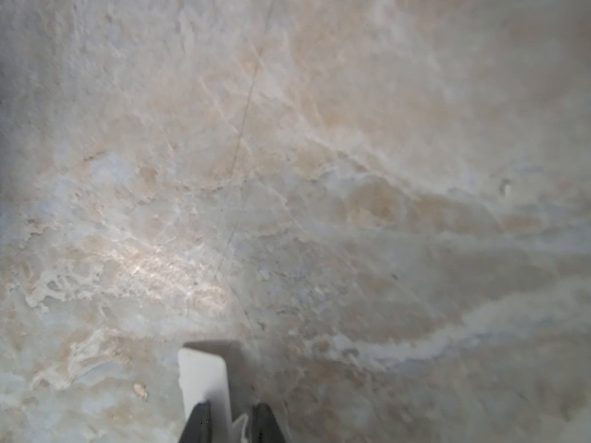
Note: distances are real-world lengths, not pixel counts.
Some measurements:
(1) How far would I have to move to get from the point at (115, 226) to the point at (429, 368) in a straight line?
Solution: 9.2 cm.
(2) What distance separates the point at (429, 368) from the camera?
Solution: 9.0 cm.
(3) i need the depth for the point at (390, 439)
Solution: 9.5 cm.
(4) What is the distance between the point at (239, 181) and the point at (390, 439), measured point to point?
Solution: 7.7 cm.
